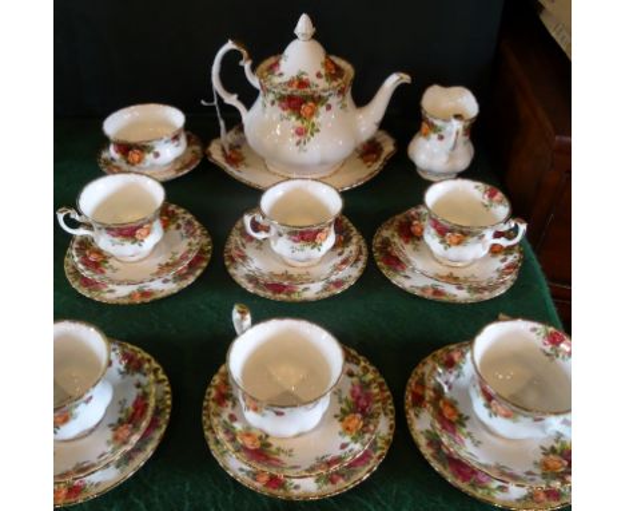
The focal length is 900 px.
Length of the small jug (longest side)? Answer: It comes to about 10.6 centimeters.
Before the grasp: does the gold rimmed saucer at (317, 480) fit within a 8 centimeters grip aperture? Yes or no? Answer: no
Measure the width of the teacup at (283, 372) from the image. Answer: About 9.9 centimeters across.
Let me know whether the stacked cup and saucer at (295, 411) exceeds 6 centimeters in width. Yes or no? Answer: yes
